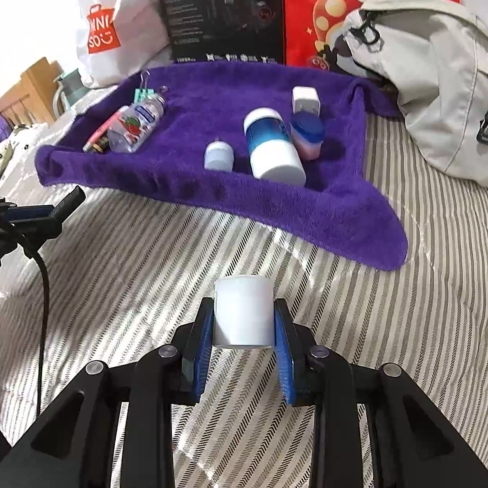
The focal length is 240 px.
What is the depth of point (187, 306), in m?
0.150
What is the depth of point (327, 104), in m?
0.237
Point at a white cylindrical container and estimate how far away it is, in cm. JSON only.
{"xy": [244, 310], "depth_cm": 10.2}
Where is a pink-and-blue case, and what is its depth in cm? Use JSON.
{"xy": [308, 134], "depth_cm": 16.8}
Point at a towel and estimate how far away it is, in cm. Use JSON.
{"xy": [207, 180], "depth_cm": 15.6}
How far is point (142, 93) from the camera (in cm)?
26.9
